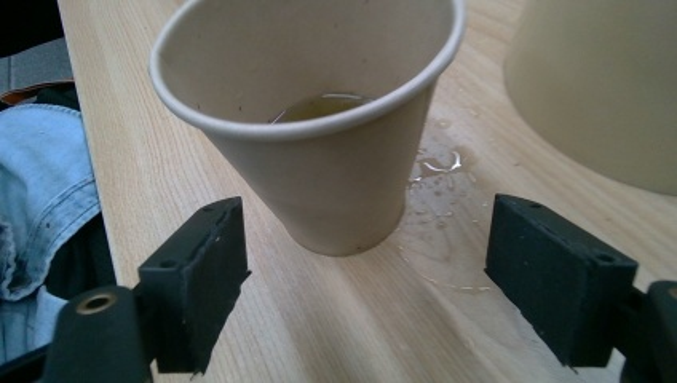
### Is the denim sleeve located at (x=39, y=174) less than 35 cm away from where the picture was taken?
yes

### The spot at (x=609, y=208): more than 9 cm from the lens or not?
yes

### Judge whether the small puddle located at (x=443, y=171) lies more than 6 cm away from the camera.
yes

